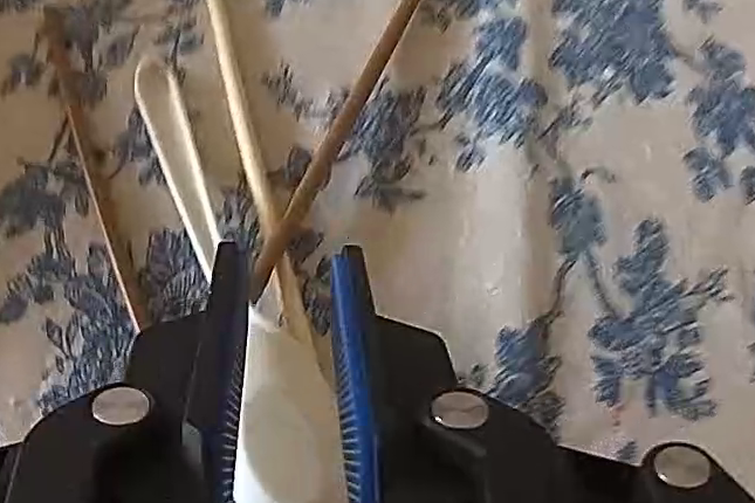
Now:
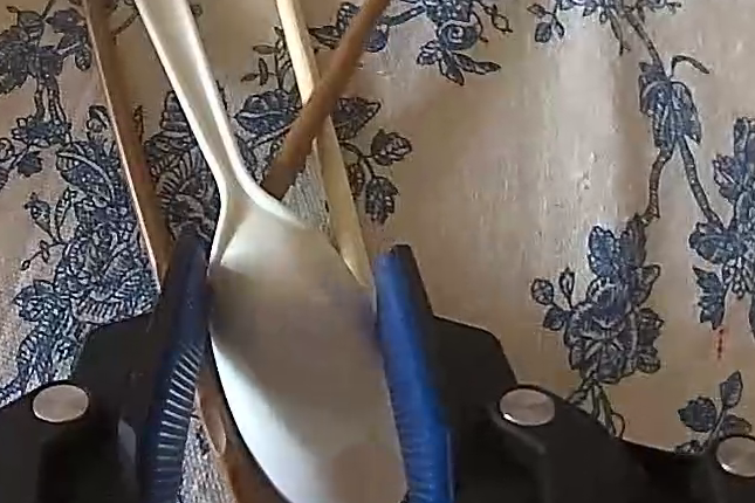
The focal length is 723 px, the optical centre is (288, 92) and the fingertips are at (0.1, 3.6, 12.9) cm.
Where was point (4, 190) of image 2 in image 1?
[24, 315]
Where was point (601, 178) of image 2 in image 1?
[509, 286]
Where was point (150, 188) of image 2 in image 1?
[142, 309]
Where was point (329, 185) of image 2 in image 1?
[286, 300]
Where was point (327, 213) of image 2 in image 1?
[284, 323]
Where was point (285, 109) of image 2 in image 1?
[247, 242]
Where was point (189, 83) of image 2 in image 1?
[185, 189]
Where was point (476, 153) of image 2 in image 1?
[404, 271]
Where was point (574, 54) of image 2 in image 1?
[490, 178]
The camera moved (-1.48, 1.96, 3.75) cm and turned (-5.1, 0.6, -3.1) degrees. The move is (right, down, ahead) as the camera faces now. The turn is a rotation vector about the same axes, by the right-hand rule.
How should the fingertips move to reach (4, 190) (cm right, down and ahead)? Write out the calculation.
Same point in image 1: (24, 315)
Lens distortion: too large to triangulate
Depth by eye ≈ 15.1 cm
Right of the camera ≈ -6.3 cm
Down from the camera ≈ 2.2 cm
Offset = (right, down, depth) - fingertips = (-6.3, 2.2, 15.1) - (0.1, 3.6, 12.9) = (-6.4, -1.4, 2.2) cm
If I closed now, would that point be between the fingertips? no
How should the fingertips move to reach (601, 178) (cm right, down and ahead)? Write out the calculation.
Same point in image 1: (509, 286)
Lens distortion: large, but it mostly cancels out here
Without the rotation = (509, 286) rotated by (5.1, -0.6, 3.1) degrees = (488, 229)
Disparity in x = 488 - 601 = -113 px
Pixels from centre = 488 - 288 = 200 px
Depth = (focal length × move right - pixels from centre × move ahead) / disparity = (723 × (-1.48) - 200 × 3.75) / (-113) = (-1070.04 - 750) / (-113) = -1820.04 / (-113) = 16.1 cm
Right of the camera ≈ 7.5 cm
Down from the camera ≈ 2.1 cm
Offset = (right, down, depth) - fingertips = (7.5, 2.1, 16.1) - (0.1, 3.6, 12.9) = (7.4, -1.5, 3.2) cm
If I closed now, would that point be between the fingertips? no
